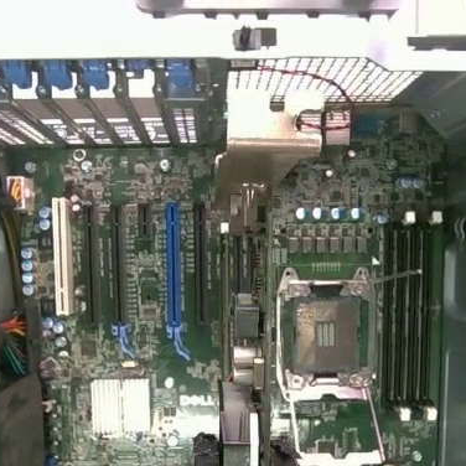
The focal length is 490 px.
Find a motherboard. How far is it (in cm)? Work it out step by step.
Position in the image: (130, 253)
Edges: (42, 336), (439, 303)
Span in the image = sqrt((439 - 42)^2 + (336 - 303)^2) = 398 px
Actual span: about 30.3 cm
Distance = focal length * actual span / span in the image = 490 * 30.3 / 398 = 37.3 cm
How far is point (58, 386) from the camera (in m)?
0.38
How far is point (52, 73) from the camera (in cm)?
23.9
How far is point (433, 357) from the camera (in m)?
0.38
